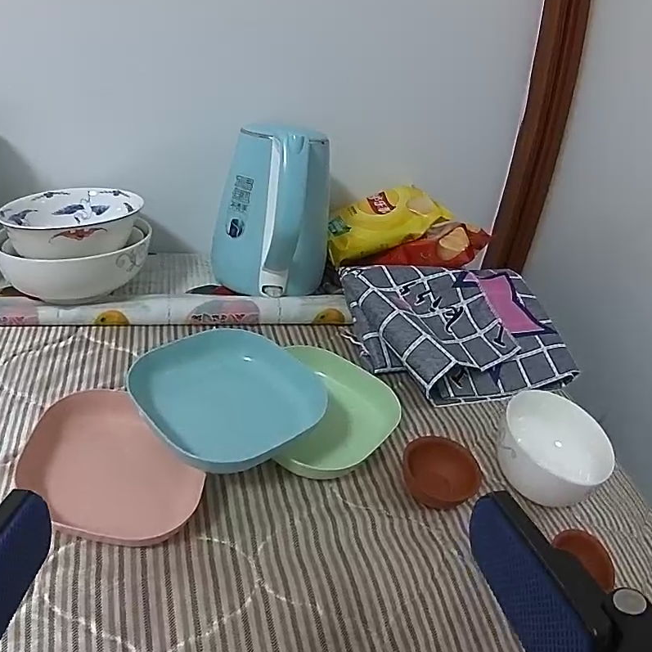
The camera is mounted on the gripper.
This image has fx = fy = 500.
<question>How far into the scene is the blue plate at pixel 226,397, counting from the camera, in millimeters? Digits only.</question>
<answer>418</answer>
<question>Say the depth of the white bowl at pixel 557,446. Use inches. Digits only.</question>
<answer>17.0</answer>
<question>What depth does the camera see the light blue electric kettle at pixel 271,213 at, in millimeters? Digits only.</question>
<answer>542</answer>
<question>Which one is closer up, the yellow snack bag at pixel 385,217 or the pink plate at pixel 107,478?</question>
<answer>pink plate</answer>
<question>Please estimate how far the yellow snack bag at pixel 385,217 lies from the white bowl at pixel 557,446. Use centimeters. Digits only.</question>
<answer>37.4</answer>
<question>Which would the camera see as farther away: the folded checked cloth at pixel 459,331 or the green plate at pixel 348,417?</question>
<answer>folded checked cloth</answer>
